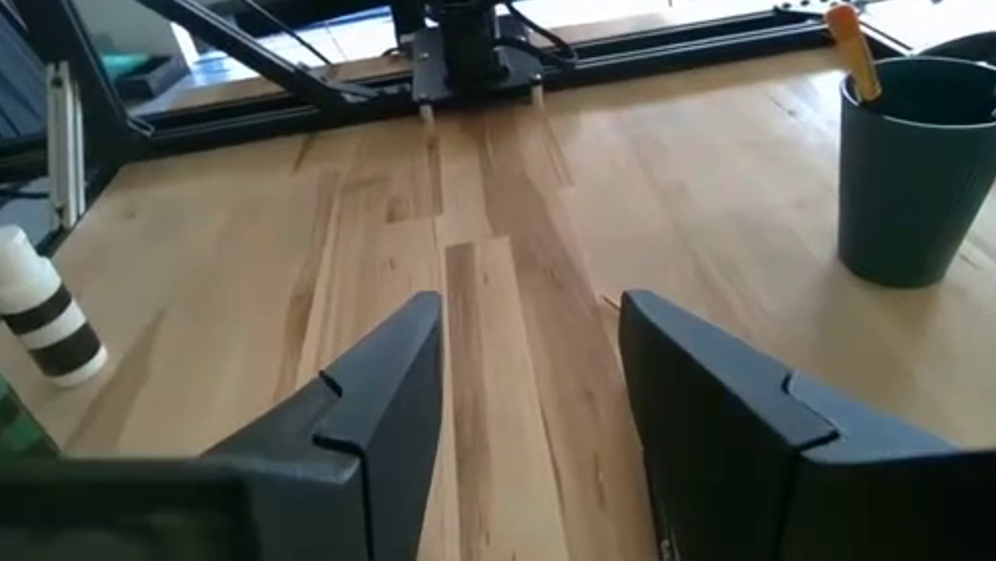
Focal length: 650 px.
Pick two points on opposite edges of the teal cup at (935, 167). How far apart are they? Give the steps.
Physical size ≈ 12.0 cm
Edge pixels: (930, 282), (940, 58)
Size in pixels = √((940 - 930)² + (282 - 58)²) = 224 px
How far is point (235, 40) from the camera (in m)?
0.585
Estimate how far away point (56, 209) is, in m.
0.550
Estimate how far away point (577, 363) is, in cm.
34.3
